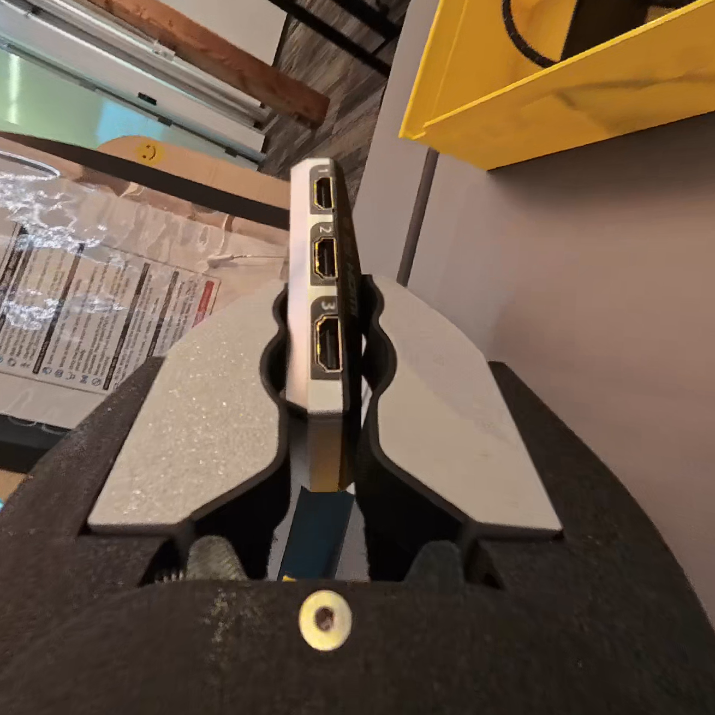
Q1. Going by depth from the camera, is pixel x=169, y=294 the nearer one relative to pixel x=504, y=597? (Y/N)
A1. N

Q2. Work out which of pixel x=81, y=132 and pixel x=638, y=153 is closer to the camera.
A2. pixel x=638, y=153

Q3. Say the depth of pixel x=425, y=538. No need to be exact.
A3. ~7 centimeters

